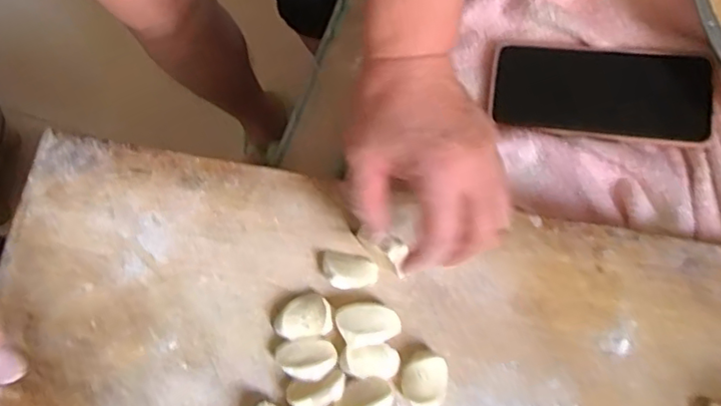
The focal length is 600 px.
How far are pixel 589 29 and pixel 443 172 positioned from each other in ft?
0.777

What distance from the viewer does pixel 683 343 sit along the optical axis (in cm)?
39.9

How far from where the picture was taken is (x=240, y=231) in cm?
40.3

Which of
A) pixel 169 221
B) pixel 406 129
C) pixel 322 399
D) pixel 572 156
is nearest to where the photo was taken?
pixel 406 129

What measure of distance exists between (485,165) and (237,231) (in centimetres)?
17.3

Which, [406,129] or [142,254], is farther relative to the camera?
[142,254]

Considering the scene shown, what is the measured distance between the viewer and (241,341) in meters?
0.388

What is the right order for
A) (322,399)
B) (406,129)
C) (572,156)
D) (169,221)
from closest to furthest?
(406,129) < (322,399) < (169,221) < (572,156)

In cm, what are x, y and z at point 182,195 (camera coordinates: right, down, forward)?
(-12.4, -0.5, 40.6)

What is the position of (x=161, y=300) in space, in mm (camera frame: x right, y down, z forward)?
(-133, 64, 391)

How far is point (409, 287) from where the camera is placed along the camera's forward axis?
40.0 cm

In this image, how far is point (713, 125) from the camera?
458 mm

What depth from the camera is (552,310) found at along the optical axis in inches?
15.75

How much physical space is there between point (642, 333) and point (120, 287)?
1.119 feet

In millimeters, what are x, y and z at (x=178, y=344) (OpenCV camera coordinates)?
(-119, 92, 385)

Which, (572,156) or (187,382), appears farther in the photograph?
(572,156)

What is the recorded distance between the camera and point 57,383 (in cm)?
37.3

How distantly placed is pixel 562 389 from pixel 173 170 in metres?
0.293

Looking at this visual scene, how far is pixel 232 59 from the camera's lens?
757 mm

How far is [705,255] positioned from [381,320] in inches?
8.70

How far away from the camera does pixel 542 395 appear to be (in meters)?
0.388

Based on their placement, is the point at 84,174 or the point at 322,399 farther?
the point at 84,174

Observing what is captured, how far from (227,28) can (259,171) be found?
378 millimetres
